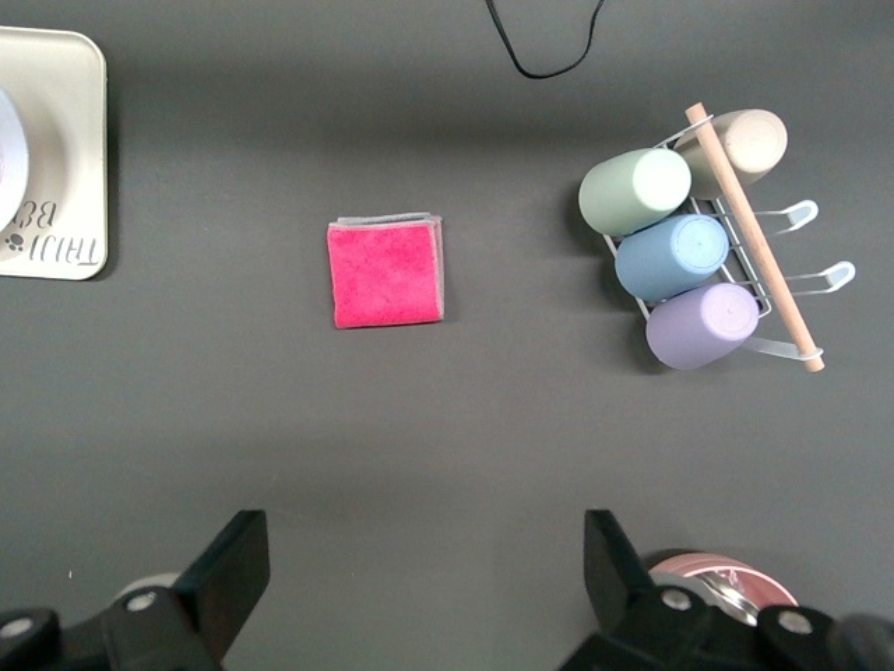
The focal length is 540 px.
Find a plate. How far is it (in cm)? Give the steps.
Pixel: (53, 236)
Endpoints: (53, 31), (53, 277)
Apparent size = 277 - 31 = 246 px
True size ~ 26.6 cm
Distance from the camera = focal length * true size / apparent size = 540 * 26.6 / 246 = 58.4 cm
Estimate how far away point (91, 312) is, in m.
0.618
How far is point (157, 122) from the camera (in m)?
0.598
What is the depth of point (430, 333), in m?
0.622
